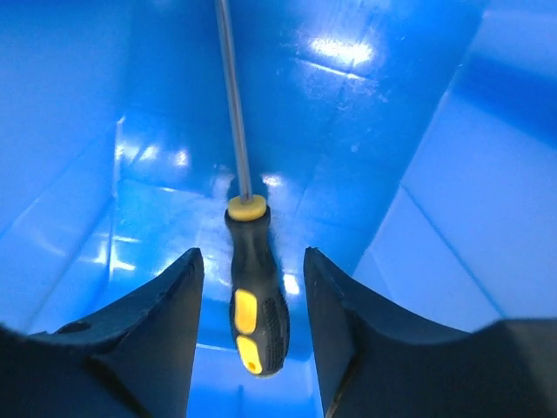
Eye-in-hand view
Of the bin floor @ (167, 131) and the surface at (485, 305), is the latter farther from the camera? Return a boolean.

False

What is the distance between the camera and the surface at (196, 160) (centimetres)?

Approx. 16.7cm.

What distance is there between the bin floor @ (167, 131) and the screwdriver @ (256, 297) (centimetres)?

Approx. 8.6cm.

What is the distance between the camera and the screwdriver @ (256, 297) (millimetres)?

Approx. 177mm.

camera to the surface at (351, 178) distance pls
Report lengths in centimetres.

Approx. 17.7cm.

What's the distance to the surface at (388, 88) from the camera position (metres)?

Approx. 0.157m.

